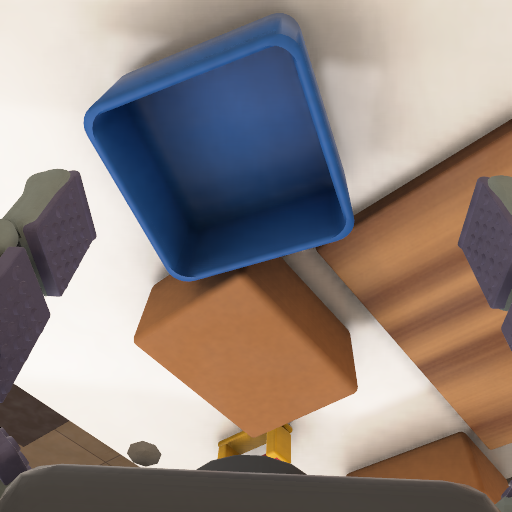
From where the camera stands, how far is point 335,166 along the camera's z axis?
196mm

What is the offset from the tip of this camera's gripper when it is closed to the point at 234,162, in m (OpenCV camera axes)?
(-0.016, -0.033, 0.108)

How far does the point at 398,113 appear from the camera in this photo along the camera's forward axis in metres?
0.23

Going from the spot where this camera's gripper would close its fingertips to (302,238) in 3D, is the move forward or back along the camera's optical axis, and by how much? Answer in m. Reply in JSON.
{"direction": "forward", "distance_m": 0.083}

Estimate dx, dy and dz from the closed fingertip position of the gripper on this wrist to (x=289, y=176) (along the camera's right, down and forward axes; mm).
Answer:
(12, -26, 111)

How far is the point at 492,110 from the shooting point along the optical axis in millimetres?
229

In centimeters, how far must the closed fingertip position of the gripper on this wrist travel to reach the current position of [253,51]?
6.7

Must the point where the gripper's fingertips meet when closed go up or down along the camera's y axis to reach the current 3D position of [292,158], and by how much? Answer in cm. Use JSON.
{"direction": "up", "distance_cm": 3.4}

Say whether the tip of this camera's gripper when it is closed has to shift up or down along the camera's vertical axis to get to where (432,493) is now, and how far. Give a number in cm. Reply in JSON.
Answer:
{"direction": "down", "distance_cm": 2.8}

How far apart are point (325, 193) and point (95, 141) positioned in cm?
11.3

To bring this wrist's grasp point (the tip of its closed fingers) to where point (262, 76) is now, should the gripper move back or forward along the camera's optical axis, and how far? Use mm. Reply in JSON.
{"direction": "forward", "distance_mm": 83}

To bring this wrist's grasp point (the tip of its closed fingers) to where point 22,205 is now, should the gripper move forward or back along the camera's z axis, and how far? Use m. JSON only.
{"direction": "back", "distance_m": 0.019}

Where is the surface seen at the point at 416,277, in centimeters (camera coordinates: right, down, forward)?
(8.9, 1.2, 27.1)

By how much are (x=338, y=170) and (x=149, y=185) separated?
8.9cm

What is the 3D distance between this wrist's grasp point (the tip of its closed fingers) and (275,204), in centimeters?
11.8

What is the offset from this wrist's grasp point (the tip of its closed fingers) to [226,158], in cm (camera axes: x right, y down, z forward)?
(-2.0, -3.5, 10.7)

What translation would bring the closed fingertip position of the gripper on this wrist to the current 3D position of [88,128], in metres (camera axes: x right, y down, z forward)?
(-0.071, -0.036, 0.053)

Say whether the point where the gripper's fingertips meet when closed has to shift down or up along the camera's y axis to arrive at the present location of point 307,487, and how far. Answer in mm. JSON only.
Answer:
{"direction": "down", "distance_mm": 28}

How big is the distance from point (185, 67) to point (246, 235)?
8.9 cm

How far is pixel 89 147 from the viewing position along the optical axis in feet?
0.82
